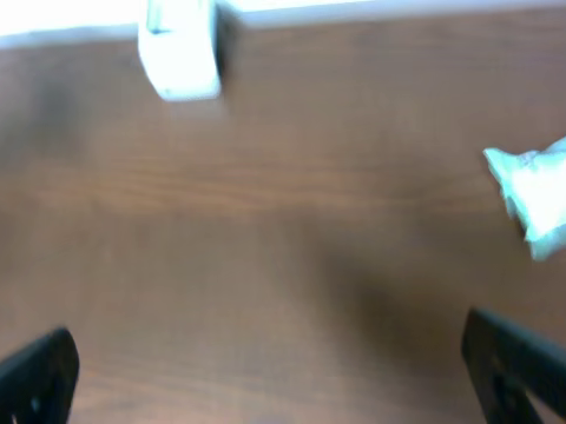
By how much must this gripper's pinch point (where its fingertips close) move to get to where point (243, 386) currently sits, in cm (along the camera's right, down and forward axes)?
(-2.4, 10.0, 19.6)

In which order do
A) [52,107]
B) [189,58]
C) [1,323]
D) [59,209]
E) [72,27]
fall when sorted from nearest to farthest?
[1,323]
[59,209]
[189,58]
[52,107]
[72,27]

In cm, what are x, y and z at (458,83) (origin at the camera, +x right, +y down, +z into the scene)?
(19.5, -14.5, 43.9)

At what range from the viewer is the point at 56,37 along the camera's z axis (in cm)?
59.8

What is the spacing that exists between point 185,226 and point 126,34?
38.2 cm

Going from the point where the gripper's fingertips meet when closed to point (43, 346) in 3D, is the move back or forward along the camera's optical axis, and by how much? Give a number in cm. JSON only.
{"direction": "back", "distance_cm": 1.7}

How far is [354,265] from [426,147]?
0.495ft

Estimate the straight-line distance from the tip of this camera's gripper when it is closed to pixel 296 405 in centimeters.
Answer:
21.6

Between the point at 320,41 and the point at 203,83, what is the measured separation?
0.164 m

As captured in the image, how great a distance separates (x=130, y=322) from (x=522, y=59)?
0.501 m

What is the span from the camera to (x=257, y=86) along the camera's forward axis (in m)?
0.475

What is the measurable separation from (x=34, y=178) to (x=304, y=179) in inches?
12.59

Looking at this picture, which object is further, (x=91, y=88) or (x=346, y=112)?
(x=91, y=88)

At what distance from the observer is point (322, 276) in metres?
0.333

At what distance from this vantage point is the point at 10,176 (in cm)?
44.1

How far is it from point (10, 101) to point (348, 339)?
0.559m

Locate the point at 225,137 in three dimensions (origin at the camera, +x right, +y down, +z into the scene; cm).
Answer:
(-6.6, -8.6, 43.5)

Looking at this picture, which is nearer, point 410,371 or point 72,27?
point 410,371

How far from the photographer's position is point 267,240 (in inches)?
14.06

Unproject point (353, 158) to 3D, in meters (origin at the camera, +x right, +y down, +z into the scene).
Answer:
(0.071, -0.055, 0.398)

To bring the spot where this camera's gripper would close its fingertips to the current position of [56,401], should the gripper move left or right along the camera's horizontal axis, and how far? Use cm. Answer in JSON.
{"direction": "left", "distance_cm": 4.4}

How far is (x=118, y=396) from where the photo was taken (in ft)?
0.967

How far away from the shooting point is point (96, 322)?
1.083 feet

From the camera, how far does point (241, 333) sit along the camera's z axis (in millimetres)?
313

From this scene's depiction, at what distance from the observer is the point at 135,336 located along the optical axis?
12.60 inches

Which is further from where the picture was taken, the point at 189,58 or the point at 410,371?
the point at 189,58

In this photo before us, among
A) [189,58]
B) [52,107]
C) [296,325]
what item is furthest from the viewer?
[52,107]
